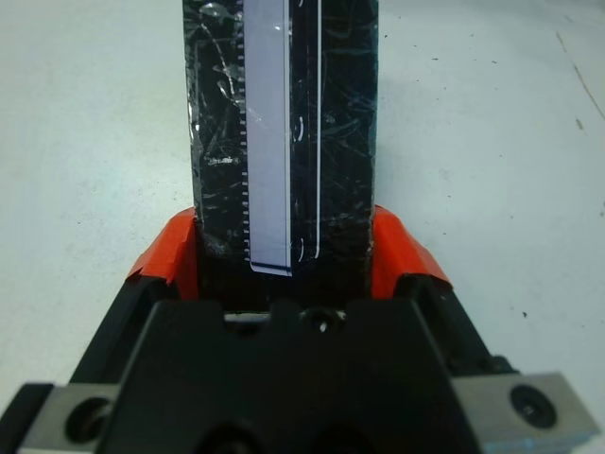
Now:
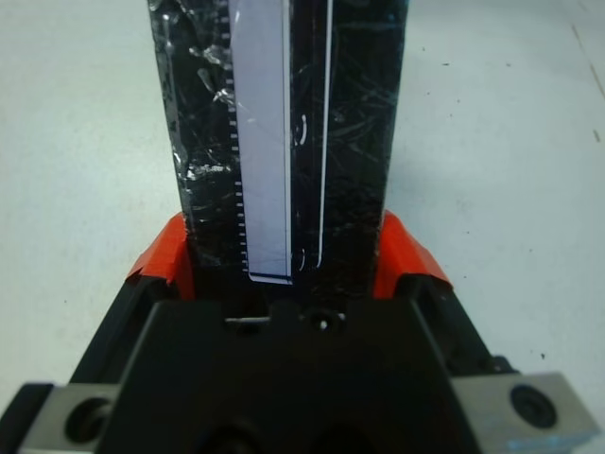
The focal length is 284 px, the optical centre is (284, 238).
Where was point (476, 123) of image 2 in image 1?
[457, 107]
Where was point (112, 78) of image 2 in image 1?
[150, 64]
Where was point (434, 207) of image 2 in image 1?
[410, 173]
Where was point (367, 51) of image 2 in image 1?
moved
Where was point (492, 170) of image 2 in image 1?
[468, 146]
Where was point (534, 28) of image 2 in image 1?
[521, 33]
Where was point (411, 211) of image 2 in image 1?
[389, 175]
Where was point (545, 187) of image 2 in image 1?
[521, 163]
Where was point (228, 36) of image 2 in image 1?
moved
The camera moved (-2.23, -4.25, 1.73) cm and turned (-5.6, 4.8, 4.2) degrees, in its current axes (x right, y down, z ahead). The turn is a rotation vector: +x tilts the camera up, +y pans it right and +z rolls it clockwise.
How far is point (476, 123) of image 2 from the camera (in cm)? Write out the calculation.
Same point in image 1: (457, 107)
Lens distortion: small
With the camera's turn undone = (457, 107) rotated by (5.6, -4.8, -4.2) degrees = (423, 67)
Shift in y = 67 - 123 = -56 px
Pixels from centre = 67 - 238 = -171 px
Depth = (focal length * move down - pixels from centre * move ahead) / shift = (284 * (-4.25) - (-171) * 1.73) / (-56) = (-1207 - (-295.83)) / (-56) = -911.17 / (-56) = 16.3 cm
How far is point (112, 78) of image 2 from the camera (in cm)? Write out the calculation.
Same point in image 1: (150, 64)
Lens distortion: small
With the camera's turn undone = (150, 64) rotated by (5.6, -4.8, -4.2) degrees = (94, 26)
Shift in y = 26 - 78 = -52 px
Pixels from centre = 26 - 238 = -212 px
Depth = (focal length * move down - pixels from centre * move ahead) / shift = (284 * (-4.25) - (-212) * 1.73) / (-52) = (-1207 - (-366.76)) / (-52) = -840.24 / (-52) = 16.2 cm
